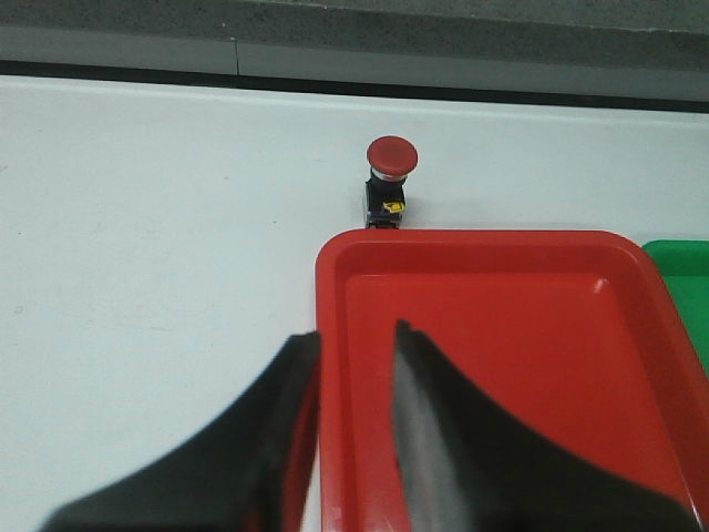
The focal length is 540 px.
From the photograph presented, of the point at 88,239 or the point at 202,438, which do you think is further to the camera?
the point at 88,239

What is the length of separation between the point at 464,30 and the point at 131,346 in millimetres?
381

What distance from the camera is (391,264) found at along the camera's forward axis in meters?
0.42

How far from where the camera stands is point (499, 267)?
1.425 feet

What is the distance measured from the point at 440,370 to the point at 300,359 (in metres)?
0.03

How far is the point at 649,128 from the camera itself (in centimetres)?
56.6

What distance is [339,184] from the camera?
48.3 cm

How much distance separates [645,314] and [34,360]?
0.43 m

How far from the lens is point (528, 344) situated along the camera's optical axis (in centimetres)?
40.7

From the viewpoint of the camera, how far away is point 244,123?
0.51m

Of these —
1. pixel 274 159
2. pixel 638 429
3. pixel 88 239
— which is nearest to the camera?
pixel 638 429

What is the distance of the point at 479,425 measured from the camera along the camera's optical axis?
0.08m

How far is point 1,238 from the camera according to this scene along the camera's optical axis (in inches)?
16.39

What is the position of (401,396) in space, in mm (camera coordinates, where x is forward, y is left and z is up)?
(105, -9, -30)

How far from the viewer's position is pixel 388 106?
0.55 metres

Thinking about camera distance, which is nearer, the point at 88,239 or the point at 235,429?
the point at 235,429

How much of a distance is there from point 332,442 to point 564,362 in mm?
185

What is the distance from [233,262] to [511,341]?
22.1cm

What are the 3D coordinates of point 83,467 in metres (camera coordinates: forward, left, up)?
(0.333, 0.165, -0.137)

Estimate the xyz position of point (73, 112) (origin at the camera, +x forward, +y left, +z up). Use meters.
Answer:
(0.497, 0.256, 0.117)

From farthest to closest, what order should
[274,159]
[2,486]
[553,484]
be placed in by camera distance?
[274,159] > [2,486] > [553,484]

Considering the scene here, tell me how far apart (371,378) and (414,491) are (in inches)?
11.35
